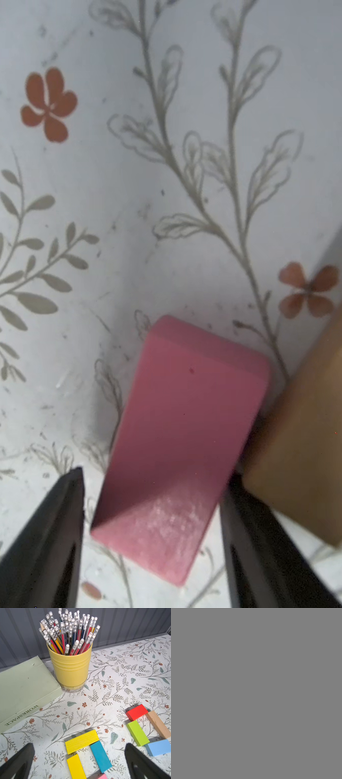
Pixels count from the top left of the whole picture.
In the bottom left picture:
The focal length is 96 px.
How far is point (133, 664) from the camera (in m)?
0.423
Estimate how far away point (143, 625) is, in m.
0.506
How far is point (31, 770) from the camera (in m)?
0.235
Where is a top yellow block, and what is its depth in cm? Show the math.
Location: (81, 741)
Opposite edges: (66, 748), (97, 734)
Span in the image = sqrt((97 - 66)**2 + (748 - 734)**2) = 34 px
Real span ~ 8.9 cm
Depth = focal length * real span / span in the image = 96 * 8.9 / 34 = 25.1 cm
